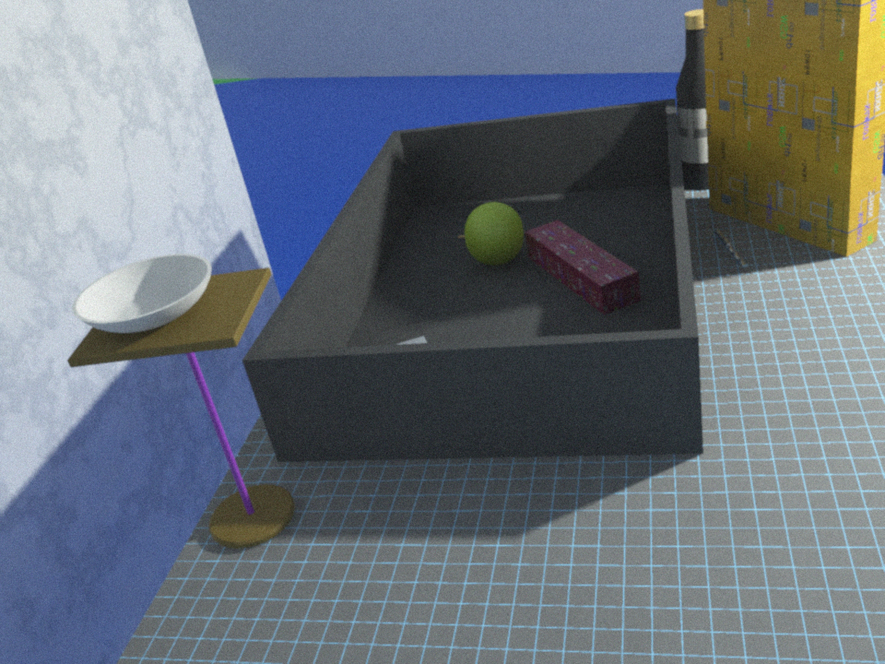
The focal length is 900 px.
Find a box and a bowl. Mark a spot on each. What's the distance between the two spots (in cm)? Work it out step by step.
Box: pixel (584, 266), depth ≈ 101.8 cm
Bowl: pixel (144, 293), depth ≈ 72.4 cm
Offset across the image ≈ 40.4 cm
Depth offset = 101.8 - 72.4 = 29.4 cm
Total distance = sqrt(offset across the image^2 + depth offset^2) = sqrt(40.4^2 + 29.4^2) = 50.0 cm
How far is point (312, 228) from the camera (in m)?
3.587
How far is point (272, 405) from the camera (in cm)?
83.8
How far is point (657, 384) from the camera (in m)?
0.747
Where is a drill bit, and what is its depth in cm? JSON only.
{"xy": [729, 247], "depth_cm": 106.6}
